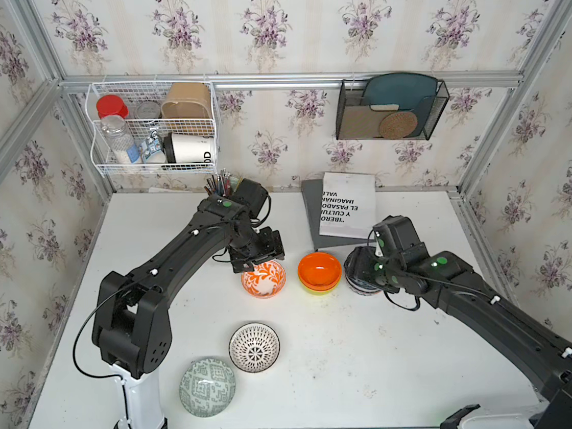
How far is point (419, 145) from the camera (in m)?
1.163
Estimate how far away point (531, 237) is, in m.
0.981
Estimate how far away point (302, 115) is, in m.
1.085
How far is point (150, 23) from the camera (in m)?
0.881
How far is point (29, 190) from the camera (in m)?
0.890
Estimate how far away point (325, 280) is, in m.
0.957
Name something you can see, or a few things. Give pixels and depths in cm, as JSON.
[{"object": "lime green bowl", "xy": [314, 293], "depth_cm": 97.7}, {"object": "brown white patterned bowl", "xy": [254, 347], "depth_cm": 87.7}, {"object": "grey book", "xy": [313, 190], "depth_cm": 125.2}, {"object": "red lid jar", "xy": [108, 105], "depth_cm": 92.7}, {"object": "green grey patterned bowl", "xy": [208, 384], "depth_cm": 82.9}, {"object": "white wire basket", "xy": [140, 127], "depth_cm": 95.5}]
